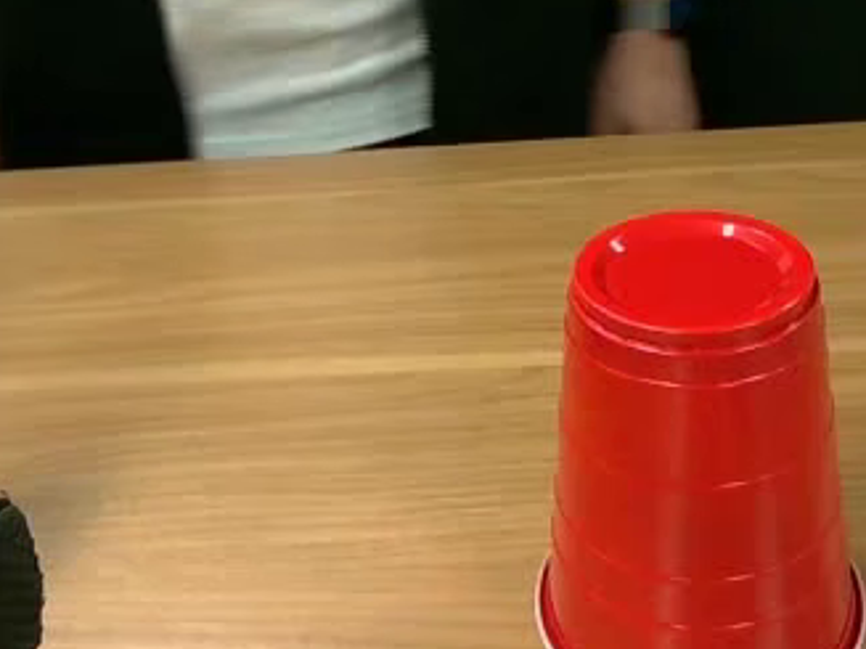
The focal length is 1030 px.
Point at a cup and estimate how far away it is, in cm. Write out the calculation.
Pixel: (697, 594)
Opposite edges: (557, 474), (838, 474)
Size in pixels = 838 - 557 = 281 px
Real size ≈ 7.3 cm
Distance from the camera = focal length * real size / size in pixels = 1030 * 7.3 / 281 = 26.8 cm
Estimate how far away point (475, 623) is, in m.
0.31
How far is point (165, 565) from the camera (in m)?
0.34
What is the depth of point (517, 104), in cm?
68.9
